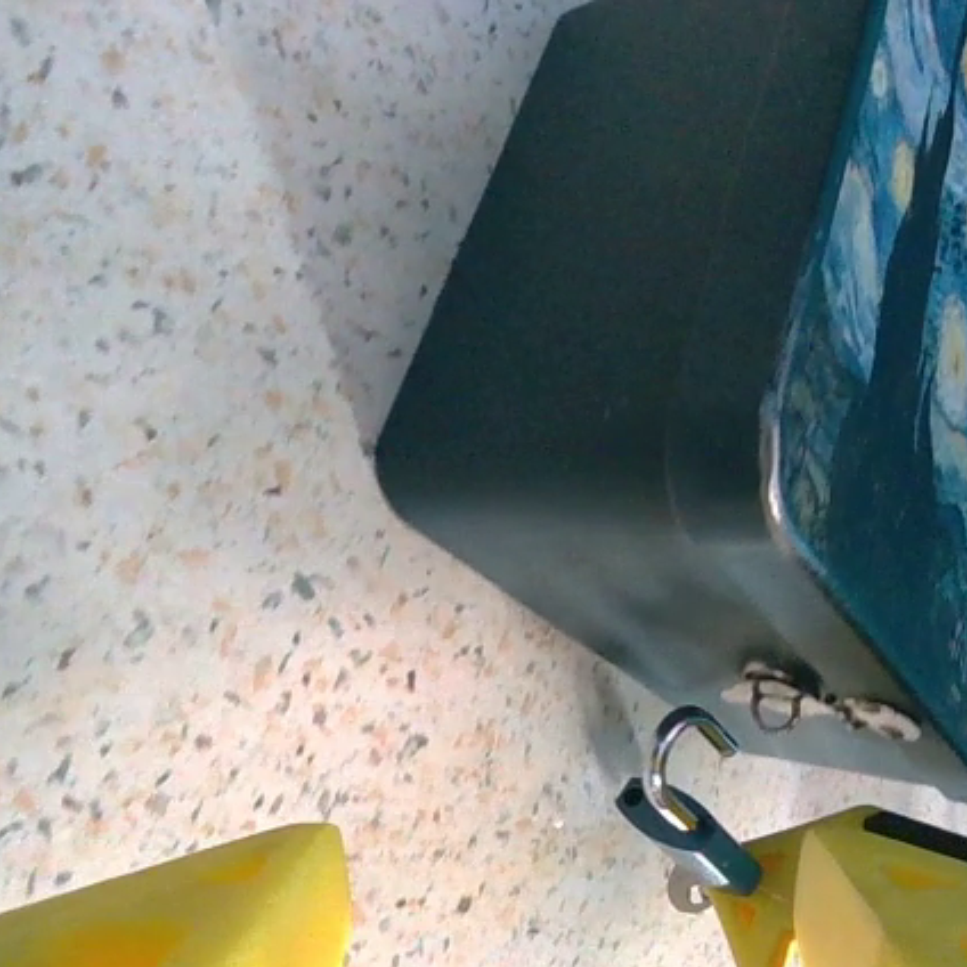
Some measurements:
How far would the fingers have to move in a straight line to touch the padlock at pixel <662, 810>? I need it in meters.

around 0.09 m

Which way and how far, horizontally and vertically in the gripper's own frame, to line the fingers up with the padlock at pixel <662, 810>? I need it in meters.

right 0.02 m, then down 0.06 m

